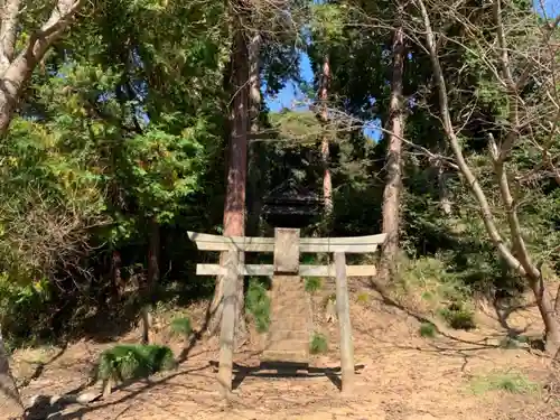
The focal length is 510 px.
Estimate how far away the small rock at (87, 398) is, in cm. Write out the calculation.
Edges: (76, 399), (102, 395)
Physical span ~ 35.1 cm
Apparent span = sqrt((102 - 76)**2 + (399 - 395)**2) = 26 px
Depth = focal length * physical span / apparent span = 510 * 35.1 / 26 = 688.5 cm
